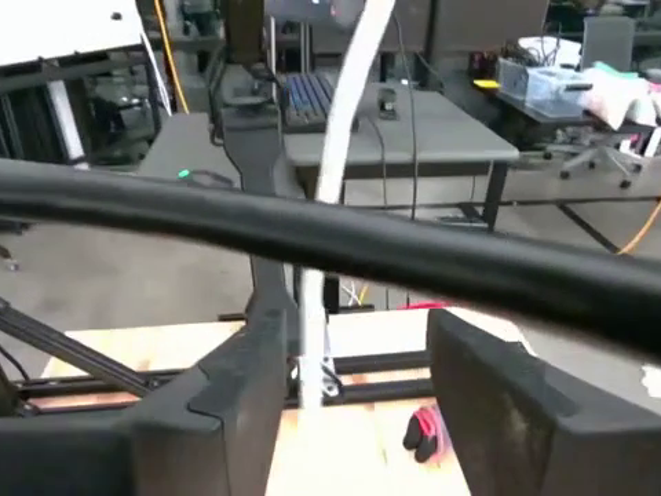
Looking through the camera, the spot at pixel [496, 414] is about 0.07 metres away.
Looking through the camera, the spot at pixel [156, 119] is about 3.05 metres away.
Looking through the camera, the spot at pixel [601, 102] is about 1.85 metres away.
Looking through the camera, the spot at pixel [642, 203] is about 2.97 metres away.
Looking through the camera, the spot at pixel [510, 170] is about 3.43 metres away.
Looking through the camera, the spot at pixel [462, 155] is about 0.86 metres away.
